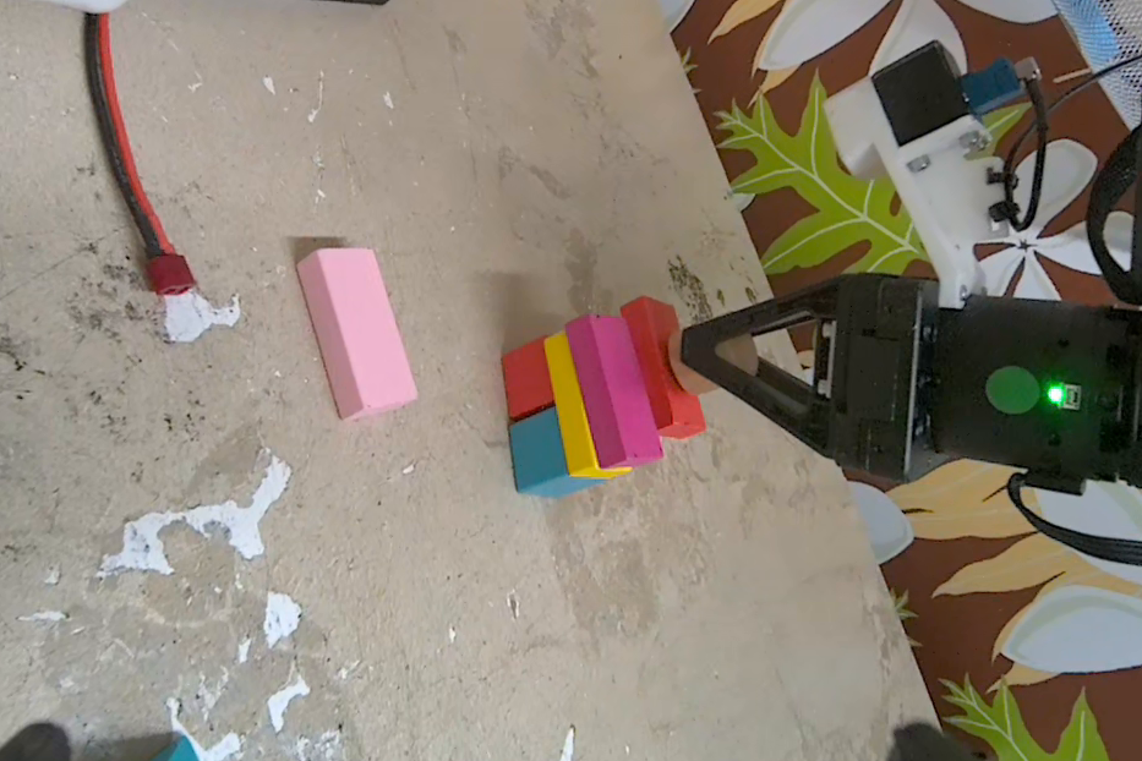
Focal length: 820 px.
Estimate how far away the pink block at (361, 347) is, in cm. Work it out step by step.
Real size ≈ 6.1 cm
Endpoints: (333, 249), (380, 411)
Size in pixels = √((380 − 333)² + (411 − 249)²) = 169 px
Depth = focal length × real size ÷ size in pixels = 820 × 6.1 ÷ 169 = 29.6 cm
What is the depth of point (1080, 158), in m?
0.618
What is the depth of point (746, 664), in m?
0.453
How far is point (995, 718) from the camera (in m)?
0.651
